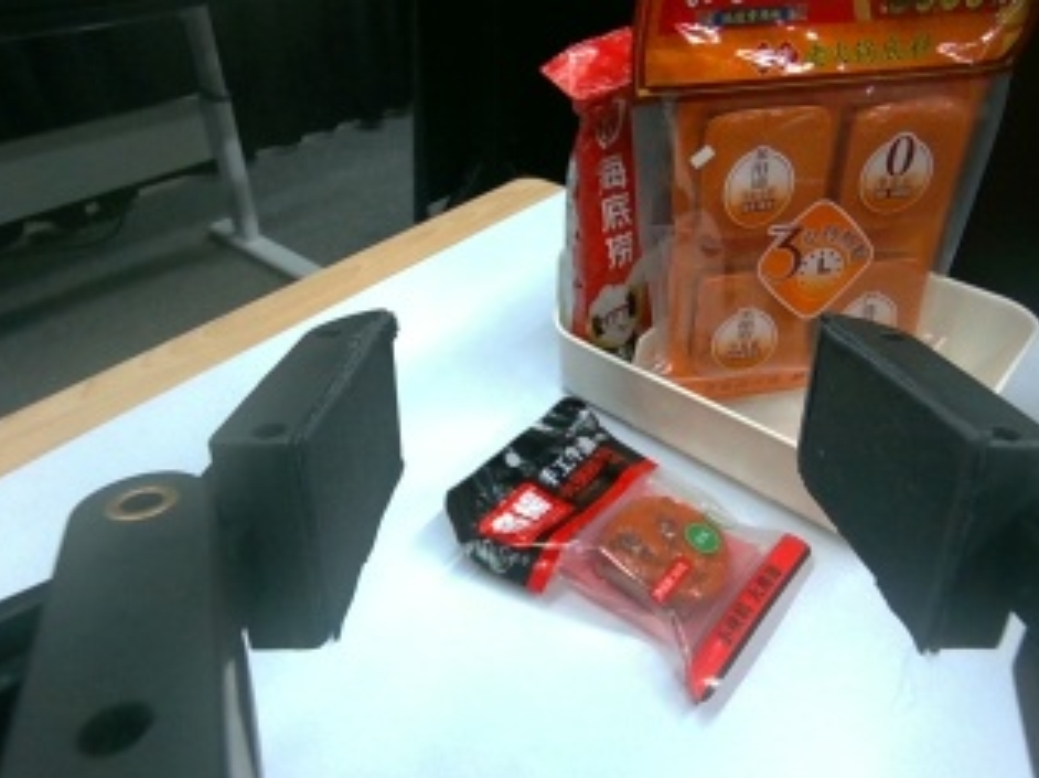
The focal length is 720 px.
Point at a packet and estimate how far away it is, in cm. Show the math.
Location: (570, 514)
Endpoints: (491, 457), (756, 626)
Size in the image = sqrt((756 - 491)**2 + (626 - 457)**2) = 314 px
Real size ~ 15.2 cm
Distance from the camera = focal length * real size / size in the image = 720 * 15.2 / 314 = 34.9 cm
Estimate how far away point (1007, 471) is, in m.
0.074
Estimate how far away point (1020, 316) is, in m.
0.378
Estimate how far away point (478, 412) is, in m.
0.433
